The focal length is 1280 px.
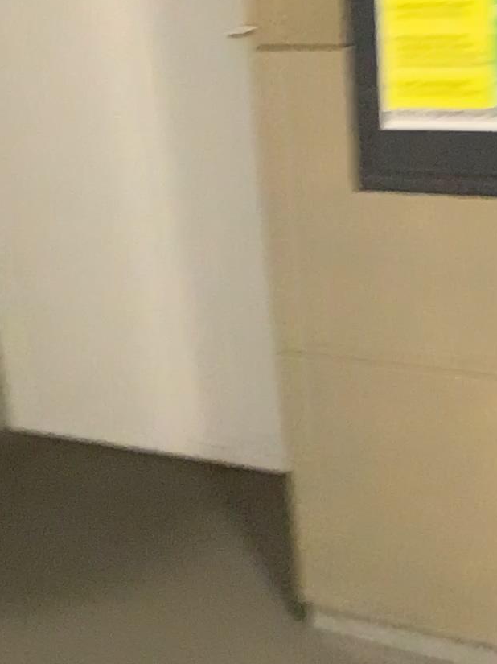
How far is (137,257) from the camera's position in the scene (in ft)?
9.31

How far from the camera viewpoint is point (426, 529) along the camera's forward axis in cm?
217

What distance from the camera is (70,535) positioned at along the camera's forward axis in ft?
8.95

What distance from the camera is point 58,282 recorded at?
2967 mm

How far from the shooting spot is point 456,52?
1.80 meters

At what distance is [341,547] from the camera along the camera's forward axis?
2.27 meters

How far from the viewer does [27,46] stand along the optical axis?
273 cm

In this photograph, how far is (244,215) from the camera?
2669mm

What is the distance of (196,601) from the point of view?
2480mm
